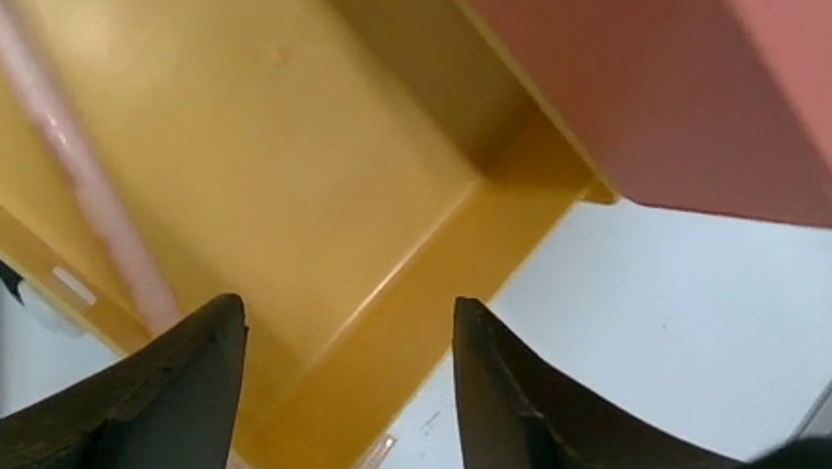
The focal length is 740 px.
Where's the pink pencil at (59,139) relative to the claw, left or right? Easy: left.
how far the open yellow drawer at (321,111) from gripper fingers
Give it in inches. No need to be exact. I estimate 5in.
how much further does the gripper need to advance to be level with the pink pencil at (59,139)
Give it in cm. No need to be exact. 8cm ahead.
